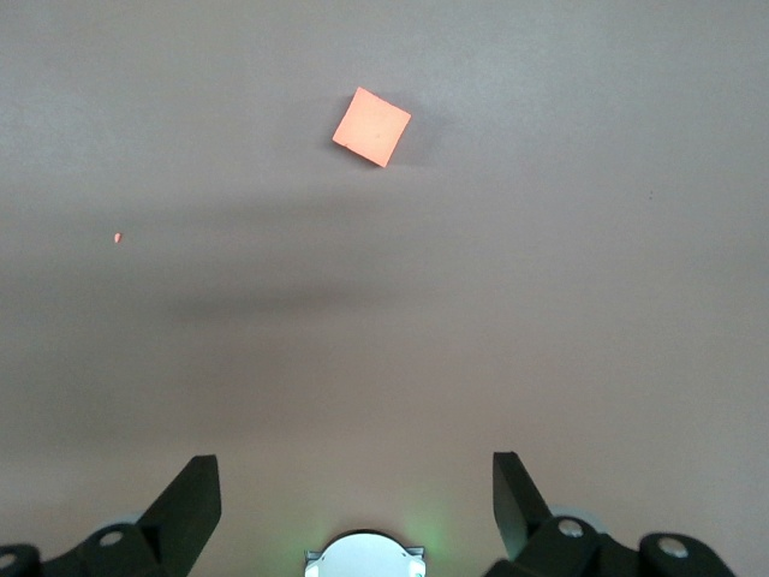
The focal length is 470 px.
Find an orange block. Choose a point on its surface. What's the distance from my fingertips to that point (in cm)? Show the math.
Where the fingertips would meet: pixel (356, 459), depth ≈ 16.4 cm
Orange block: pixel (373, 126), depth ≈ 47.8 cm
Ahead = object depth - fingertip depth = 47.8 - 16.4 = 31.4 cm
Right of the fingertips ≈ -0.4 cm
Down from the fingertips ≈ -22.8 cm
Total distance = √(ahead² + right² + down²) = √(31.4² + (-0.4)² + (-22.8)²) = 38.8 cm
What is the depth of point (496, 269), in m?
0.581
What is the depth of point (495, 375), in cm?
62.4
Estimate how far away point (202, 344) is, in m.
0.609
